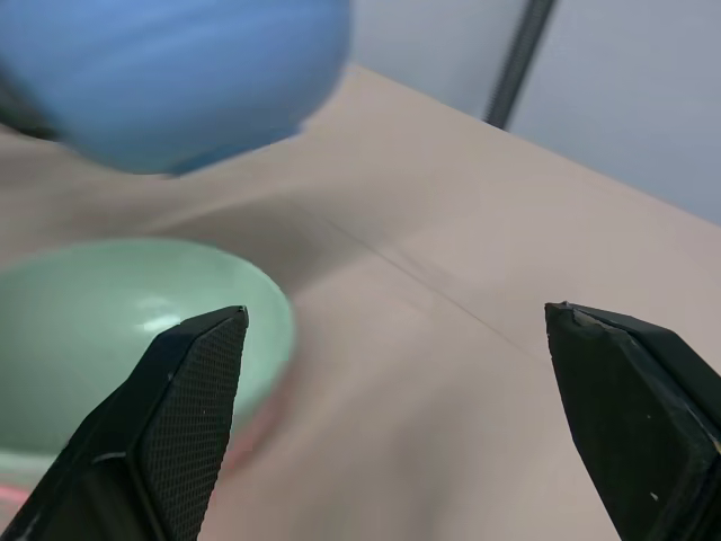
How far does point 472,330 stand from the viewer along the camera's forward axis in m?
0.311

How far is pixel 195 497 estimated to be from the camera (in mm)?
71

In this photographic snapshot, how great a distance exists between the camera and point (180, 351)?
0.237ft

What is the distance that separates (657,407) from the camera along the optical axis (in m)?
0.062

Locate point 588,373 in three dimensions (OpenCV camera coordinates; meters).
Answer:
(0.043, 0.019, 0.081)

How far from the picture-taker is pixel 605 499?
0.245 ft

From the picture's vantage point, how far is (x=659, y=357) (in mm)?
68

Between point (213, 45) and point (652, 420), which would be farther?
point (213, 45)

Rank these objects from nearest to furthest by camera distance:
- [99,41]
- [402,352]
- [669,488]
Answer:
[669,488] < [99,41] < [402,352]

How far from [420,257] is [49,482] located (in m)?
0.328

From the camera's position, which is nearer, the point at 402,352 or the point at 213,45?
the point at 213,45

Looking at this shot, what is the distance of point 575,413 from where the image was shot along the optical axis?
0.283ft

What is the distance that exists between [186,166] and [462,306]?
21.8 cm

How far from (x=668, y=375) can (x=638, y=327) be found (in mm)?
12

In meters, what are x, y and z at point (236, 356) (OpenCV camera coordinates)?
(-0.025, 0.018, 0.093)

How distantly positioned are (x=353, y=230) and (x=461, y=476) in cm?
21.6

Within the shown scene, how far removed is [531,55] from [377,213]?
21.29 inches

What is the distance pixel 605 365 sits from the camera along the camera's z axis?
2.96 inches

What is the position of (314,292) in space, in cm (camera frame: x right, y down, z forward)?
(-2.8, 1.6, 31.2)

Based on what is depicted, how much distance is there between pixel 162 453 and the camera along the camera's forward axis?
6.2 cm

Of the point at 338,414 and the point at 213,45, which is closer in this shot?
the point at 213,45

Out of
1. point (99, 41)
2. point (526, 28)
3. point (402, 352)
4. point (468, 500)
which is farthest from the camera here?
point (526, 28)
